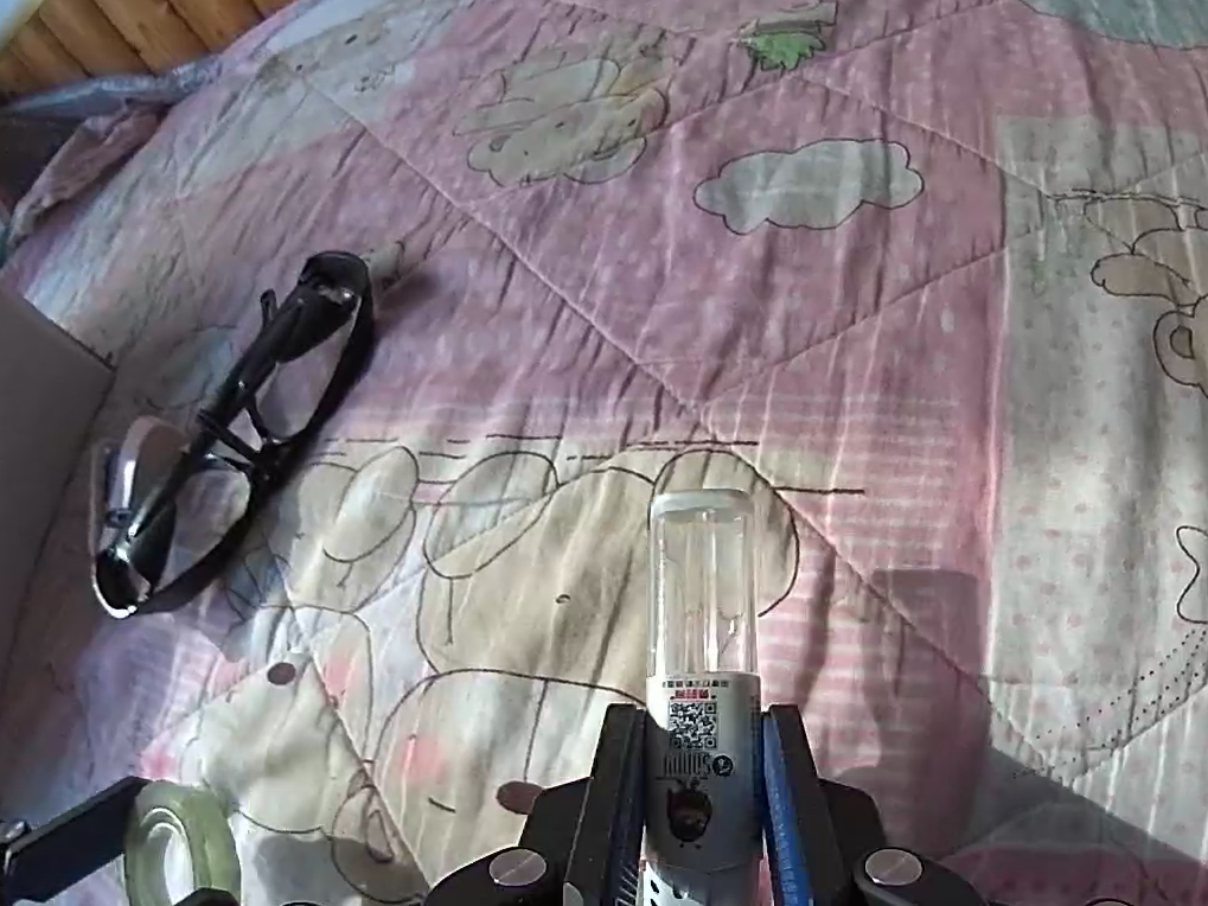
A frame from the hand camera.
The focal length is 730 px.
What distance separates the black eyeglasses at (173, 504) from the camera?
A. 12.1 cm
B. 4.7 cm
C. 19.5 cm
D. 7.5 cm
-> C.
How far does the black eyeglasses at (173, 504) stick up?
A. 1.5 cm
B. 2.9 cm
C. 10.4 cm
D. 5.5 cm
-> B.
